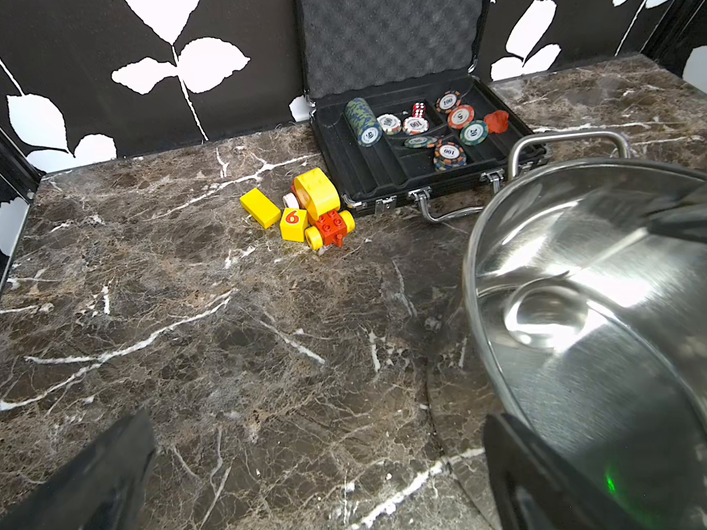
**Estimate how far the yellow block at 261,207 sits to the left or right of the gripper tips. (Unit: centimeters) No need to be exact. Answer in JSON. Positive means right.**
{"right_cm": -7}

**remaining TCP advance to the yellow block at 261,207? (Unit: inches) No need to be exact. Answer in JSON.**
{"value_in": 15}

